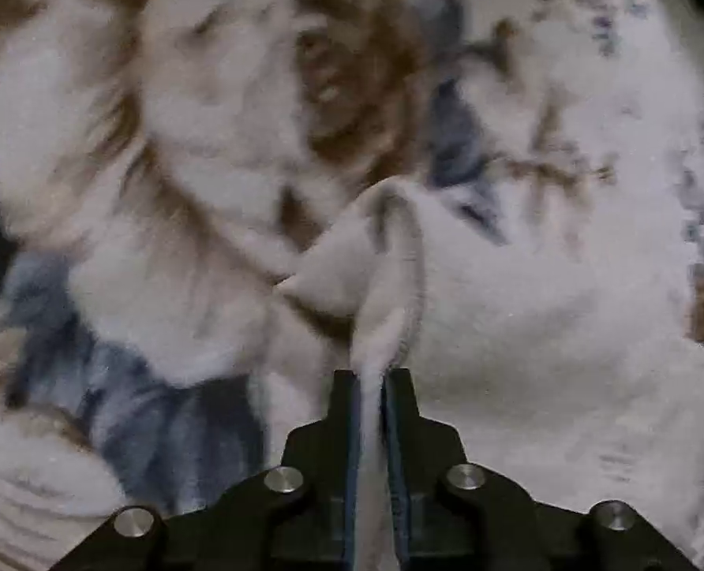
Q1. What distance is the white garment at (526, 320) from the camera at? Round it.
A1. 15 cm

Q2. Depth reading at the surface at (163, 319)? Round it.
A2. 14 cm

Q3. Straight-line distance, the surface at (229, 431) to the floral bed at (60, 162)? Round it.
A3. 10 cm

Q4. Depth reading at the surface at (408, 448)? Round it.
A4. 9 cm

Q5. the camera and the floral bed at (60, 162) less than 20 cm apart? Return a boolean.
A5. true

